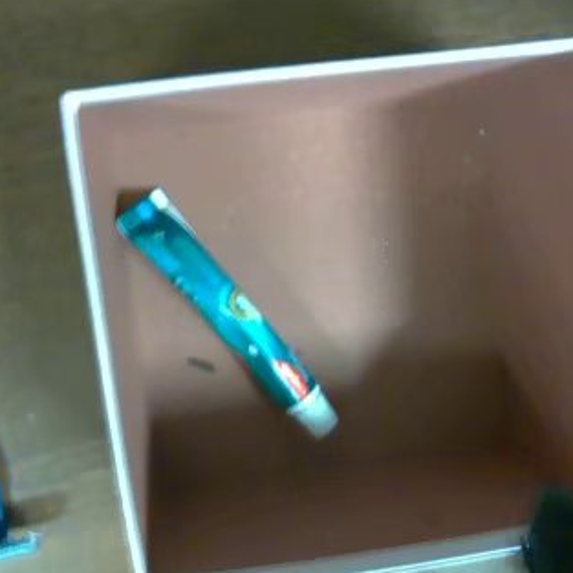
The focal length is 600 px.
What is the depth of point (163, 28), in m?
0.285
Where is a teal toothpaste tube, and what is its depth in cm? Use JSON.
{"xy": [152, 224], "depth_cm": 28.5}
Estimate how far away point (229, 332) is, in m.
0.288
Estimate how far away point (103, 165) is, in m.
0.266
